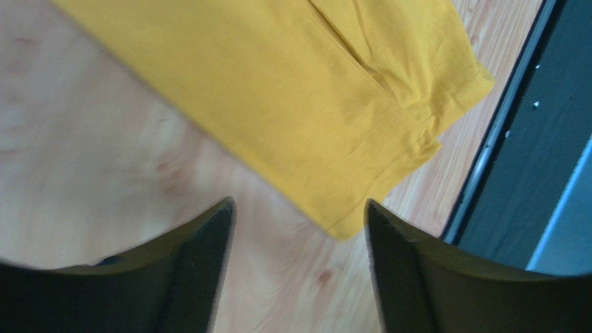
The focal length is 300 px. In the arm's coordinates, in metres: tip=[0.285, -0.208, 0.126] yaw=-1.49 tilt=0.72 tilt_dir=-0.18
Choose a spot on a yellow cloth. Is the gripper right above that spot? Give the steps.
Yellow cloth: pixel (323, 83)
Going straight down, the gripper lands at: (271, 170)
Error right in the picture ~ 0.041 m
Error up in the picture ~ 0.069 m
Picture right, in the arm's axes = (cos(yaw), sin(yaw)) = (cos(-1.49), sin(-1.49)) = (0.081, -0.997)
Picture up, in the arm's axes = (-sin(yaw), cos(yaw)) = (0.997, 0.081)
Move = error right * picture right + error up * picture up = 0.041 * (0.081, -0.997) + 0.069 * (0.997, 0.081) = (0.072, -0.035) m
Target = tip + move = (0.285, -0.208) + (0.072, -0.035) = (0.357, -0.243) m
Length of the move = sqrt(0.072**2 + (-0.035)**2) = 0.080 m
Lined up (within 0.02 m)? 0.080 >= 0.02, so no
